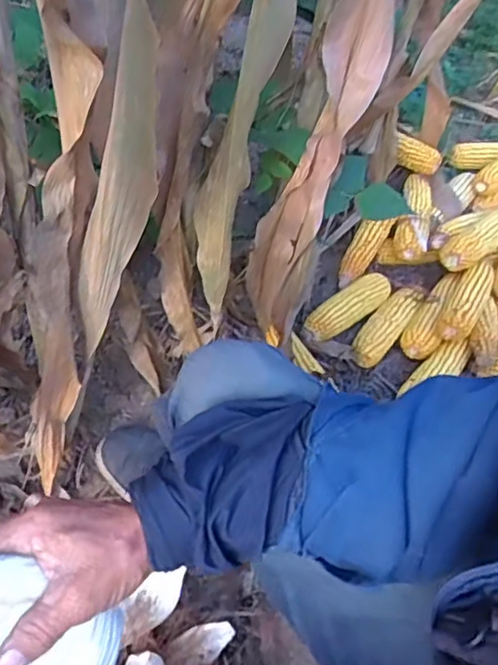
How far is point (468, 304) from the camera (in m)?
1.038
